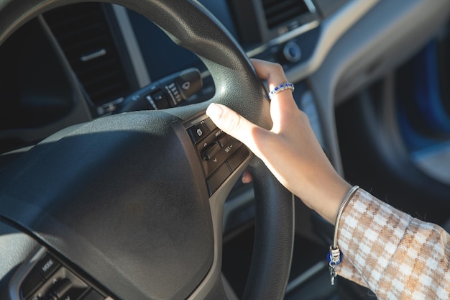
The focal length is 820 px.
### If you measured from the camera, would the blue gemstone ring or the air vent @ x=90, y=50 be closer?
blue gemstone ring

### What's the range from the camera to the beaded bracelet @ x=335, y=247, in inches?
26.9

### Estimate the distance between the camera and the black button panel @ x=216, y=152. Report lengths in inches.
25.5

